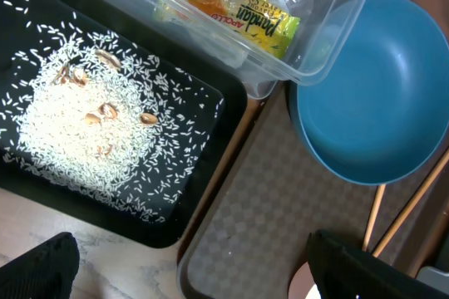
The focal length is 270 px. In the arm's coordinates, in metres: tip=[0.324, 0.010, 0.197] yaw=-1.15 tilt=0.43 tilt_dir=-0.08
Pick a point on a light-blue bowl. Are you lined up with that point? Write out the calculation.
Light-blue bowl: at (370, 115)
Where the gripper would land: (148, 166)
Gap right in the image ≈ 0.277 m
Gap up in the image ≈ 0.059 m
Image right, in the arm's axes = (cos(yaw), sin(yaw)) = (cos(-1.15), sin(-1.15)) = (0.408, -0.913)
Image up, in the arm's axes = (-sin(yaw), cos(yaw)) = (0.913, 0.408)
Move = gap right · image right + gap up · image up = 0.277 · (0.408, -0.913) + 0.059 · (0.913, 0.408) = (0.167, -0.229) m
Goal = tip + move = (0.324, 0.010) + (0.167, -0.229) = (0.491, -0.219) m
Distance to move = √(0.167² + (-0.229)²) = 0.283 m
Lined up (within 0.02 m)? 0.283 ≥ 0.02, so no
